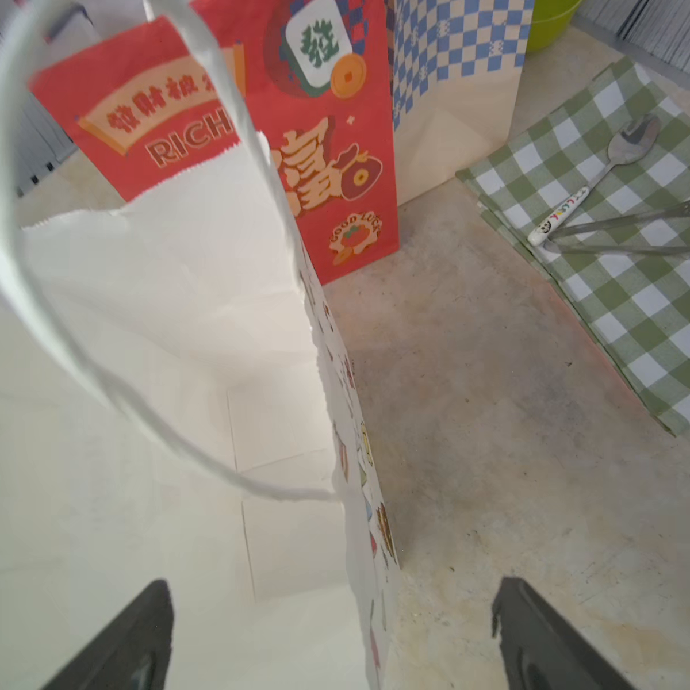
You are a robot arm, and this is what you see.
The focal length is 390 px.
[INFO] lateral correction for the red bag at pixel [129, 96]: left: 13.0 centimeters
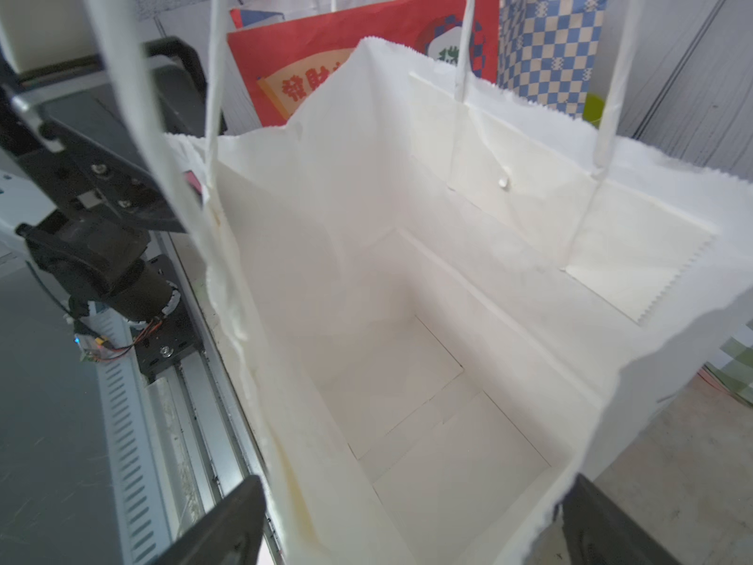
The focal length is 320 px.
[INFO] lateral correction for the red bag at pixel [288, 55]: left: 9.7 centimeters
